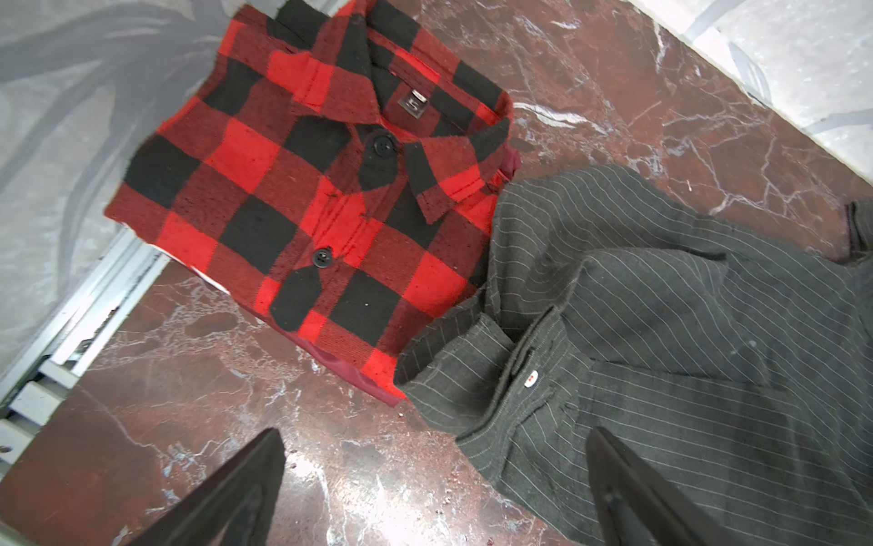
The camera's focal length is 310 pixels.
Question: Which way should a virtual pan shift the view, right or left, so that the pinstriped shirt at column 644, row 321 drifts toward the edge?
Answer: left

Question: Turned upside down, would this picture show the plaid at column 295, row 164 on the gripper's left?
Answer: no

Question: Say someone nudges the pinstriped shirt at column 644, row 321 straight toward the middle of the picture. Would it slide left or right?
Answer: left

